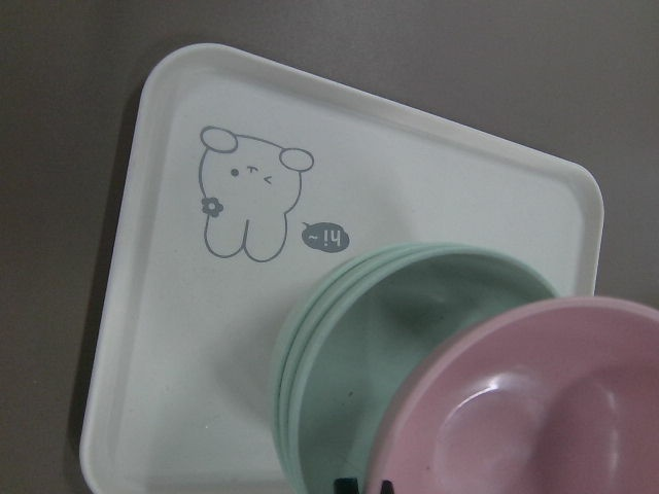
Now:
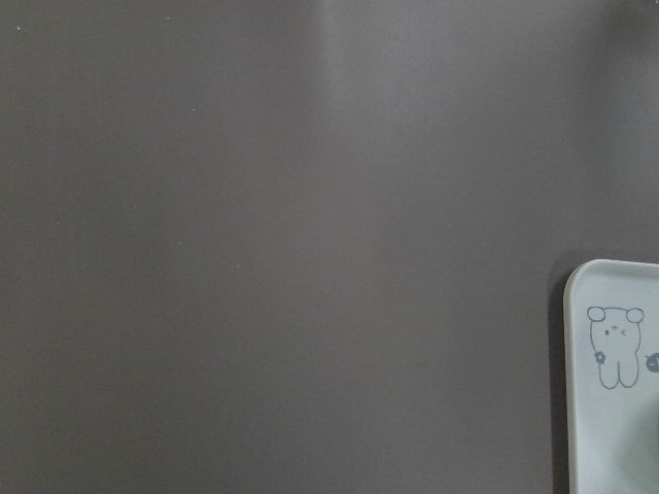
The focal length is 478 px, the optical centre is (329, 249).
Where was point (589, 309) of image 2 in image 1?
[205, 129]
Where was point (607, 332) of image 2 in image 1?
[235, 173]
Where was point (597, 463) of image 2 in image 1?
[171, 363]
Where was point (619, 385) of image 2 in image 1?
[241, 254]
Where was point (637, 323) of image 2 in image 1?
[299, 172]
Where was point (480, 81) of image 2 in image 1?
out of view
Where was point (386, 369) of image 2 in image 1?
out of view
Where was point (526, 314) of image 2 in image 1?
[71, 108]
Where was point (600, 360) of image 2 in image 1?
[211, 211]
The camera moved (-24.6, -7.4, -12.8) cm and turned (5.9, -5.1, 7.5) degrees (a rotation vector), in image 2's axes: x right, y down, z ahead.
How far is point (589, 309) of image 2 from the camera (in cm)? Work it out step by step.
Match in image 1: (205, 129)
Lens distortion: small
With the camera's turn undone = (205, 129) rotated by (-5.9, 5.1, -7.5) degrees = (240, 196)
Disparity in x = 240 - 589 = -349 px
Pixels from centre = 240 - 329 = -89 px
Depth = (focal length * move right - pixels from centre * move ahead) / disparity = (478 * (-24.6) - (-89) * (-12.8)) / (-349) = (-11758.8 - 1139.2) / (-349) = -12898 / (-349) = 37.0 cm
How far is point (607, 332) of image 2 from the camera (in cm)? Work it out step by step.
Match in image 1: (235, 173)
Lens distortion: small
With the camera's turn undone = (235, 173) rotated by (-5.9, 5.1, -7.5) degrees = (273, 233)
Disparity in x = 273 - 607 = -334 px
Pixels from centre = 273 - 329 = -56 px
Depth = (focal length * move right - pixels from centre * move ahead) / disparity = (478 * (-24.6) - (-56) * (-12.8)) / (-334) = (-11758.8 - 716.8) / (-334) = -12475.6 / (-334) = 37.4 cm
